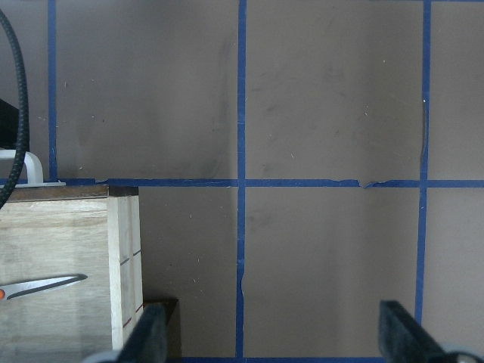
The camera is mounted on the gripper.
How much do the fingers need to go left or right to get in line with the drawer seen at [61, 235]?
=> 0.191 meters to the left
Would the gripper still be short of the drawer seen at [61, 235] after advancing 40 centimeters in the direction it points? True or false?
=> False
